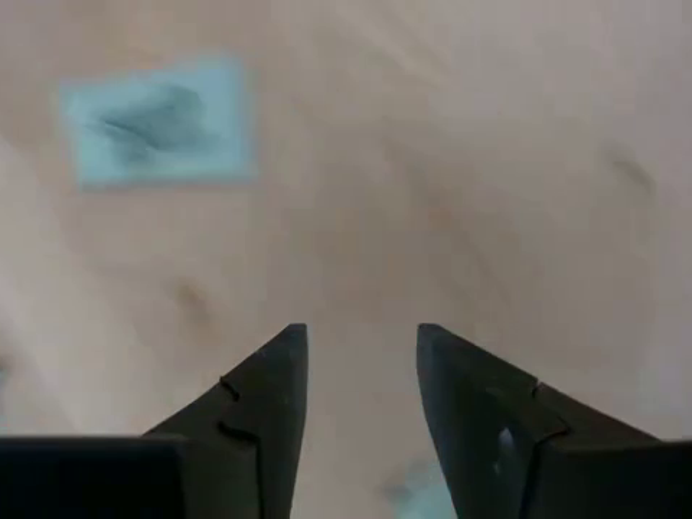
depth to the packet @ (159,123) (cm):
14.4
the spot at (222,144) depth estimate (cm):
14.1
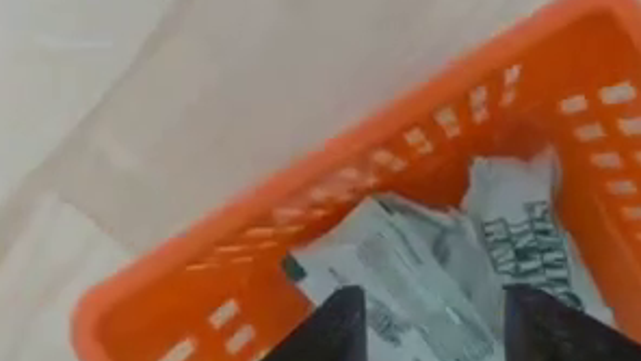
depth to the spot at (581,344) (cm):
8.0
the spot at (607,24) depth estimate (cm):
11.5
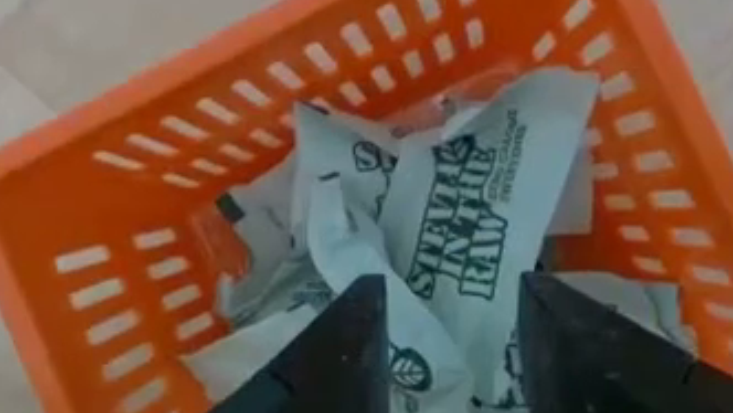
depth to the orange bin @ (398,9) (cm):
12.2
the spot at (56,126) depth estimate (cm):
11.9
